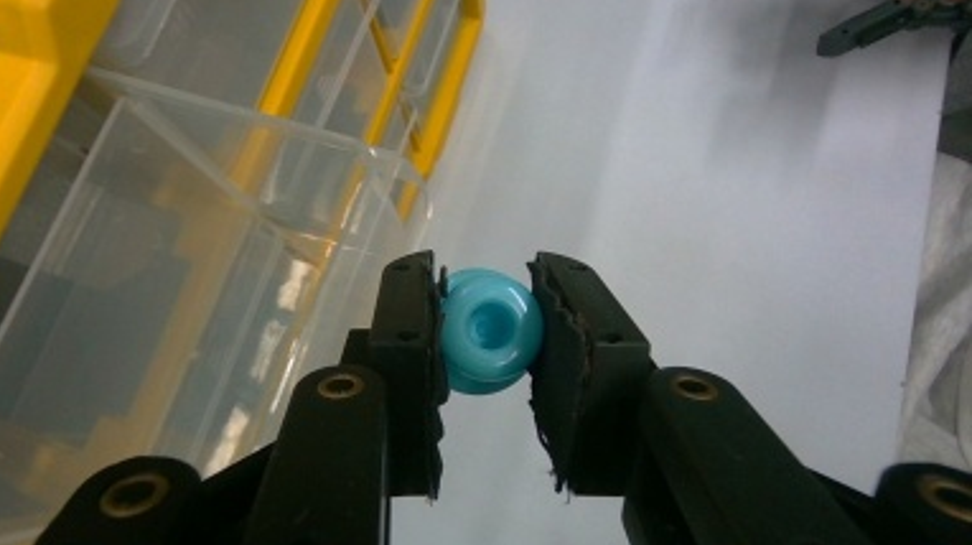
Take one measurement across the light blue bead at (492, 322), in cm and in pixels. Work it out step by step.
Physical size ≈ 2.1 cm
Edge pixels: (487, 392), (497, 273)
Apparent size = √((497 - 487)² + (392 - 273)²) = 119 px
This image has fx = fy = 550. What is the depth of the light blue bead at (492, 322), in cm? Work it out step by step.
Distance = focal length × physical size / apparent size = 550 × 2.1 / 119 = 9.7 cm
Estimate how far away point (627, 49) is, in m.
0.440
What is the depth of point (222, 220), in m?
0.196
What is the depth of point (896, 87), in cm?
40.2
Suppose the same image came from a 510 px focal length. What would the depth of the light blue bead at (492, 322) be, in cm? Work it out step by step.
Distance = focal length × physical size / apparent size = 510 × 2.1 / 119 = 9.0 cm
